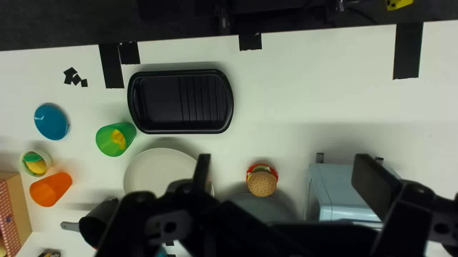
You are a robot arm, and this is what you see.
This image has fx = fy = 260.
**Question:** Measure longest side of the black tray.
[A] 25.5 centimetres [B] 50.6 centimetres
**Answer:** A

**Question:** For a 20 centimetres opening, is the blue disc narrow enough?
[A] Yes [B] No
**Answer:** A

**Question:** Determine whether the black tray is narrower than 30 centimetres.
[A] Yes [B] No
**Answer:** A

**Question:** What depth does the camera see the black tray at?
[A] 250.9 centimetres [B] 32.3 centimetres [C] 63.9 centimetres [D] 126.6 centimetres
**Answer:** C

